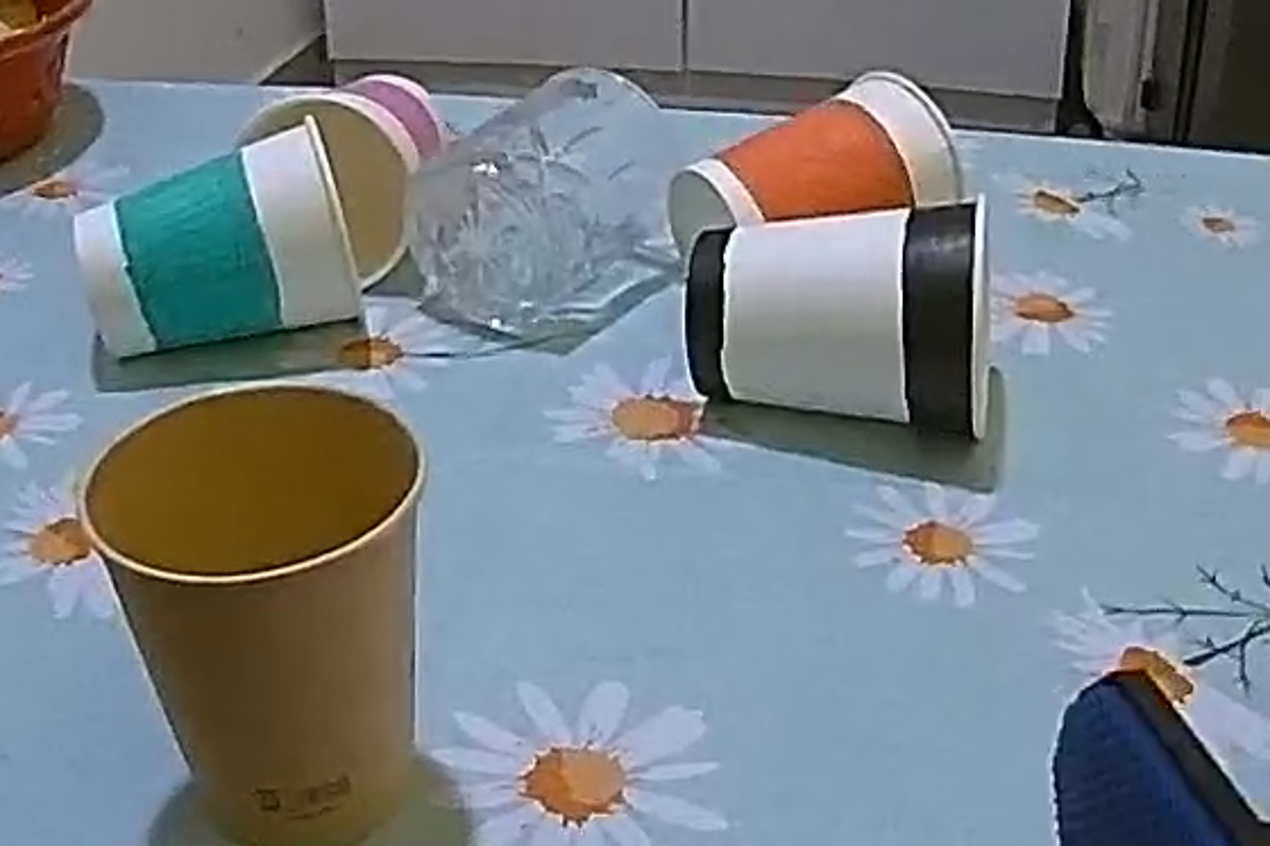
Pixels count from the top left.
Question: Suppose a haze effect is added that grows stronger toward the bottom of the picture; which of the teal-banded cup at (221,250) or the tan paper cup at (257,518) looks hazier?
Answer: The tan paper cup

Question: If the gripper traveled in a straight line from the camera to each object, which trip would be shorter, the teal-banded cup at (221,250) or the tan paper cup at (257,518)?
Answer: The tan paper cup

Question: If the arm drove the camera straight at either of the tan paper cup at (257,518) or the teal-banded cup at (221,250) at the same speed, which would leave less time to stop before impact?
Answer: The tan paper cup

